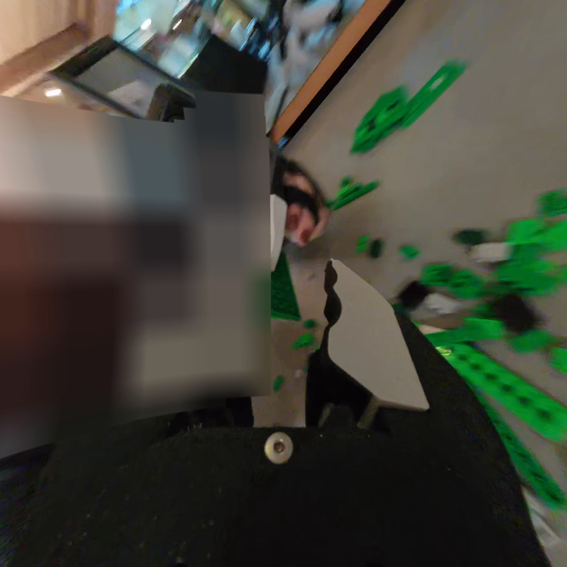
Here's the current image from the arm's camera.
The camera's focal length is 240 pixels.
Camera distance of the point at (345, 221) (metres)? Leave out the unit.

0.299

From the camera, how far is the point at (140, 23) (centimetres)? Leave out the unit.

399.6

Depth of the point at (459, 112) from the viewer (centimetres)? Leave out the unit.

22.6

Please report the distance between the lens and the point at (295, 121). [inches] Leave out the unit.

22.5

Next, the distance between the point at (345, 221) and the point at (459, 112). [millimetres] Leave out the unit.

143

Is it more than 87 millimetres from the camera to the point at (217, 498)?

No

